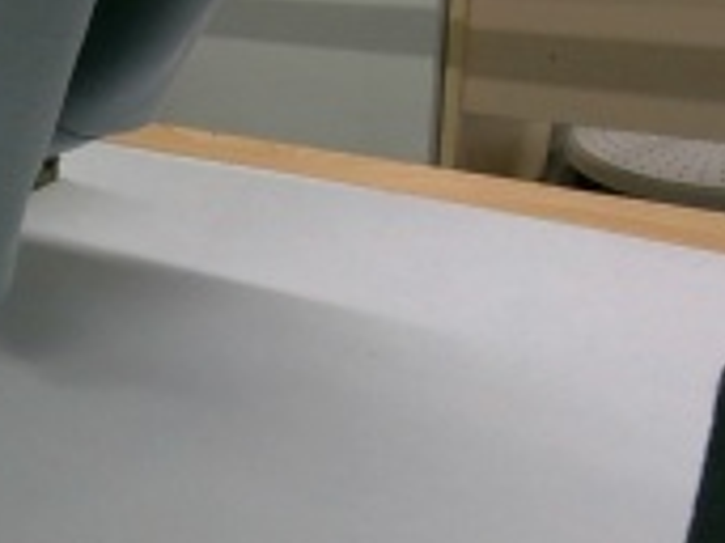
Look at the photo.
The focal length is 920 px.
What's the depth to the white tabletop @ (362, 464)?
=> 285 mm.
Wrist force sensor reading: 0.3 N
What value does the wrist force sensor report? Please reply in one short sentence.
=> The wrist force sensor reports 0.3 N.
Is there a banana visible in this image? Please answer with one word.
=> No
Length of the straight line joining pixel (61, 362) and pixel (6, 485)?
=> 73 mm.
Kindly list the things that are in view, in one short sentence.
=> In view are a white surface with a wooden edge, a grey object, a dark object at the right edge, and a round, dotted beige object in the background.
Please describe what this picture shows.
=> The picture shows a close, slightly blurred view of a mostly bare white surface with a wooden edge, with a grey object at the upper left, a dark object at the right edge, and beige and grey shapes in the background.
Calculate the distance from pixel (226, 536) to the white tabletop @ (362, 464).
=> 52 mm.
